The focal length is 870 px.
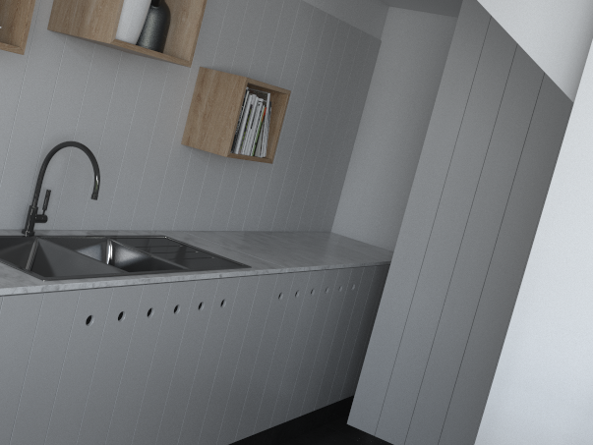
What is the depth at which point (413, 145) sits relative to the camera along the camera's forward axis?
5131 mm

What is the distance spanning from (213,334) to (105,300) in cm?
72

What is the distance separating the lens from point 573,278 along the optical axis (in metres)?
2.71

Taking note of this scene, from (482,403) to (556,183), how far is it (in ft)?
5.32

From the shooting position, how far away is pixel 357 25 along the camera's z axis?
491 centimetres

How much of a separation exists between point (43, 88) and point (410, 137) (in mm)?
2681

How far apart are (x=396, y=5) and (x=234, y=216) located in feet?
5.66

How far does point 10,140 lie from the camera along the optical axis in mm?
2880

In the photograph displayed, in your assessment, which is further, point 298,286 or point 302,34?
point 302,34

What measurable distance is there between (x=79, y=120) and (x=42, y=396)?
1.09m

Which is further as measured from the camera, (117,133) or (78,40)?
(117,133)

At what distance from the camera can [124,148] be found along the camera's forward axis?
342 cm

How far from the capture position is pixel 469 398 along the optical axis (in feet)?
13.4

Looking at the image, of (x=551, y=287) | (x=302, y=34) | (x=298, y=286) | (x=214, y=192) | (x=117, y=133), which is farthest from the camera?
(x=302, y=34)

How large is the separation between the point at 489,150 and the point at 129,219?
1.68 m

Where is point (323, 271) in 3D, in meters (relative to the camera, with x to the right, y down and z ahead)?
(0.12, 0.22, 4.00)

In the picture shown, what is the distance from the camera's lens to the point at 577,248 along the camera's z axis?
270cm

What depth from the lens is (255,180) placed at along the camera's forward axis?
4.38m

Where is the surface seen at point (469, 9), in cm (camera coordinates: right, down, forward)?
(80, -100, 410)

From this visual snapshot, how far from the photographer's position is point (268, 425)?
3.96m

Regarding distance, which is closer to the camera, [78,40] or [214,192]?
[78,40]

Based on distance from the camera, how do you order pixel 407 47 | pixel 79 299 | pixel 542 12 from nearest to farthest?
pixel 79 299
pixel 542 12
pixel 407 47

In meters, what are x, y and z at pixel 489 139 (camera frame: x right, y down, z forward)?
(0.88, -0.39, 4.05)
